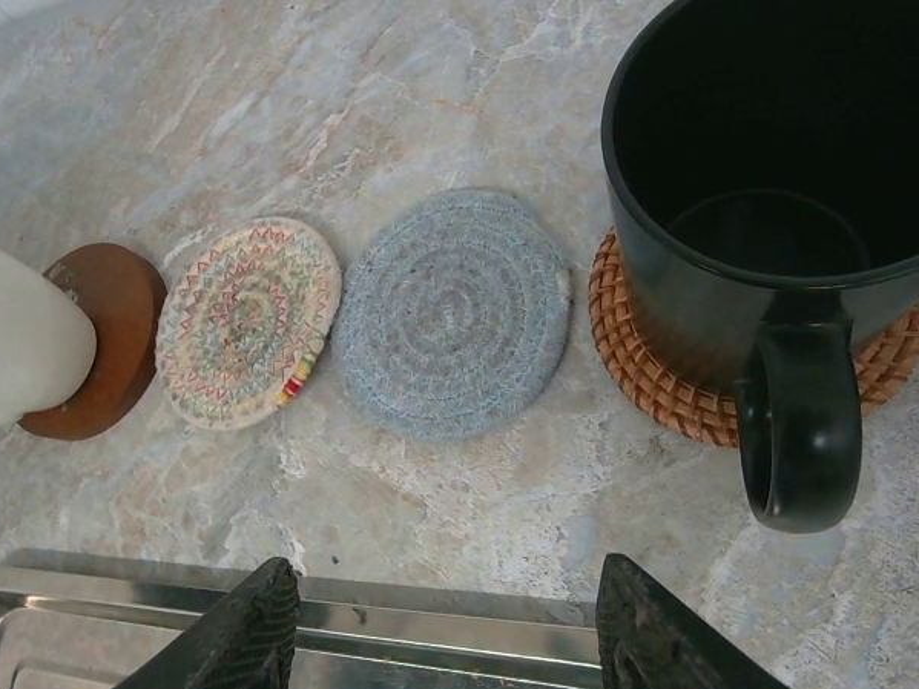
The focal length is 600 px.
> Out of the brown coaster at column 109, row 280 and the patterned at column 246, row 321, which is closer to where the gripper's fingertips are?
the patterned
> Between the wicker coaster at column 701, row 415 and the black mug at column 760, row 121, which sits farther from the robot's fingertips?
the black mug
